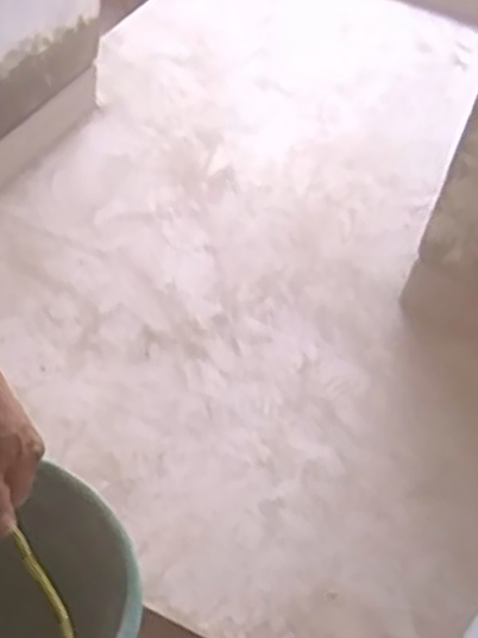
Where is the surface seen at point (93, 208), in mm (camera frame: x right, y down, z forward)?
(-279, -207, 1763)

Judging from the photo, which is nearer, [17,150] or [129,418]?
[129,418]

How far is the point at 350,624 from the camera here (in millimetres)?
1238

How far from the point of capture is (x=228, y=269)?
1684 millimetres

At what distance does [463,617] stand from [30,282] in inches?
33.90

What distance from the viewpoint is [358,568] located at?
4.238 feet

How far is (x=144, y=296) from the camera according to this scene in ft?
5.209

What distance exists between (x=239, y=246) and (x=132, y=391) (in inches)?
17.58

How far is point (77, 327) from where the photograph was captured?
4.905ft

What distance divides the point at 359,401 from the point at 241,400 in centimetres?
18.8

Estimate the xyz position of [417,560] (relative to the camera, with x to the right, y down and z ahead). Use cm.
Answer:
(24.9, 33.7, 127.6)

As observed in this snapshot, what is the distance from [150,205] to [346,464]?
2.248 ft

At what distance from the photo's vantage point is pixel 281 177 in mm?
1878

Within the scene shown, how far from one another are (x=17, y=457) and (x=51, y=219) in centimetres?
116.2

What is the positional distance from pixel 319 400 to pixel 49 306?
0.468 metres

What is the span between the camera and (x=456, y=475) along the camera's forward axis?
4.500 feet

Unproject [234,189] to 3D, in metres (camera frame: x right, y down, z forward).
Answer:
(-0.010, -0.251, 1.840)

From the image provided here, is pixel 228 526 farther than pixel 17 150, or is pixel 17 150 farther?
pixel 17 150

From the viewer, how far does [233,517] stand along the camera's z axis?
132.5 centimetres

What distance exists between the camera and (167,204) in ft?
5.916
